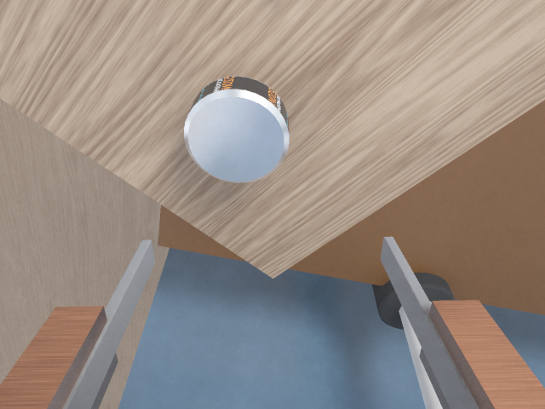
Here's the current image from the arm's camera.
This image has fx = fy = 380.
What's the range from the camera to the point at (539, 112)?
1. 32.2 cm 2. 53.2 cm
1
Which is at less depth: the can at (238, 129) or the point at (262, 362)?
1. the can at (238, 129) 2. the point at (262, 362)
1
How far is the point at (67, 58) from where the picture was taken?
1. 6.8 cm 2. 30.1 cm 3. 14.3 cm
2
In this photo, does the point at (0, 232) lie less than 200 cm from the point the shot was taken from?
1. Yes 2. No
1
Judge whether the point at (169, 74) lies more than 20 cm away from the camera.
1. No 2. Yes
2
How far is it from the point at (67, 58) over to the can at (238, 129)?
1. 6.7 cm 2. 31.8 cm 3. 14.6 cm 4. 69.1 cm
3
